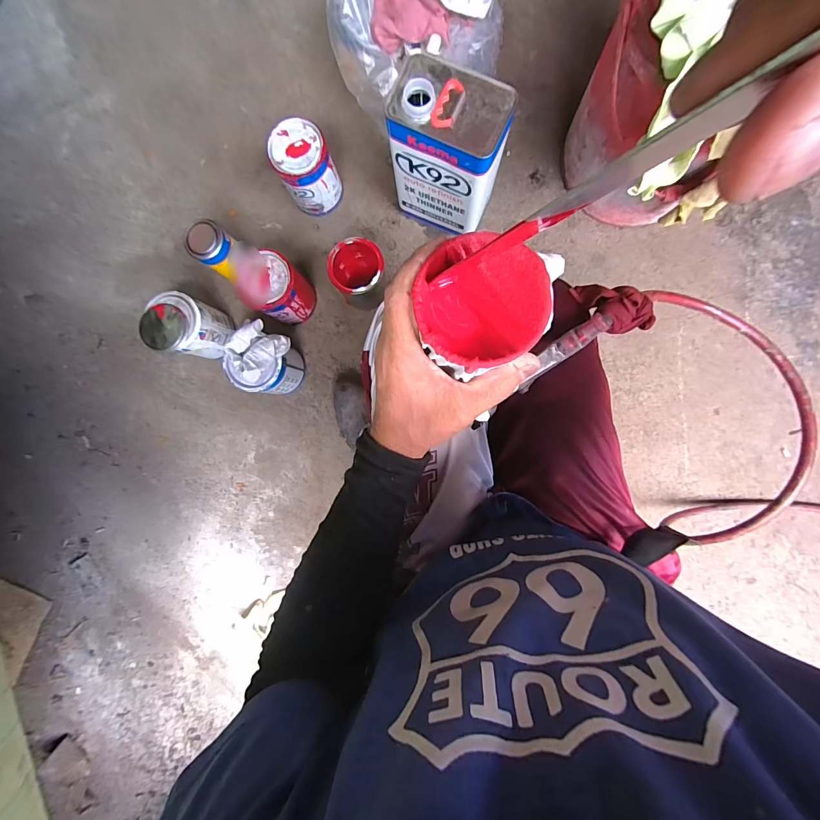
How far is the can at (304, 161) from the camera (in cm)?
70.7
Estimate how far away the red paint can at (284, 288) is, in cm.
70.4
